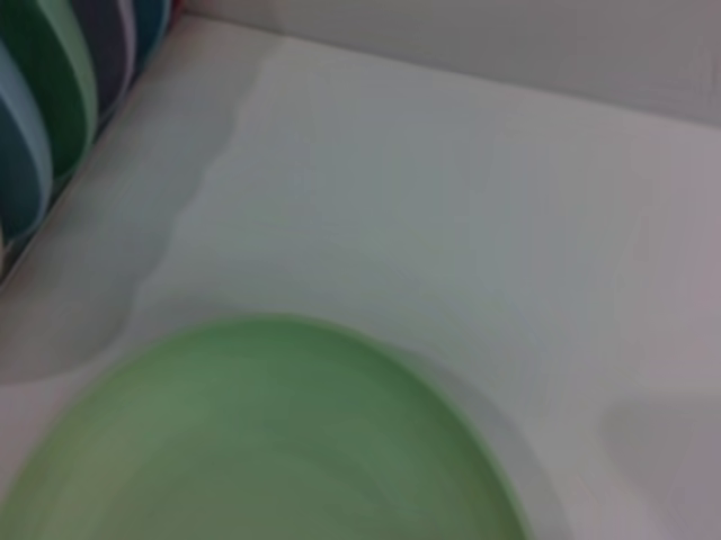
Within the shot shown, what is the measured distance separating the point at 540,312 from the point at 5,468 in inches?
9.09

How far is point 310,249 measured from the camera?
0.320 meters

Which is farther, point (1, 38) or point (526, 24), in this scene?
point (526, 24)

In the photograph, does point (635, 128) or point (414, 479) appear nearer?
point (414, 479)

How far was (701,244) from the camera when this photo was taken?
0.309 m

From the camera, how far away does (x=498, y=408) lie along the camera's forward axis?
0.281 metres

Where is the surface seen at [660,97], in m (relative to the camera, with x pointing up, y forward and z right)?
(0.086, 0.341, 0.145)

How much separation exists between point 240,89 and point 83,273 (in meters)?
0.128

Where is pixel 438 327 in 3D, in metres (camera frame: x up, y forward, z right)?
(-0.025, 0.298, 0.031)

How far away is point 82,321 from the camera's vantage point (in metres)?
0.311

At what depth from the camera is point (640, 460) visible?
269 mm

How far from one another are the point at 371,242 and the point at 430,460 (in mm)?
107

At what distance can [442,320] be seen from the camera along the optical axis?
0.983ft

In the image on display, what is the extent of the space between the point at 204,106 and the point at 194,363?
158mm

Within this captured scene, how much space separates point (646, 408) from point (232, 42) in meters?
0.285

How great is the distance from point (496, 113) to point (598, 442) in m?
0.172

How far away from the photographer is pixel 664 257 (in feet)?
1.005

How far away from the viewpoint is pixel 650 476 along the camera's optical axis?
0.874 ft

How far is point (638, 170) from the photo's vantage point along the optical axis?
0.330m

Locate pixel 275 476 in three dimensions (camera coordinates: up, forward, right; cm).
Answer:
(-7.9, 26.2, -3.5)
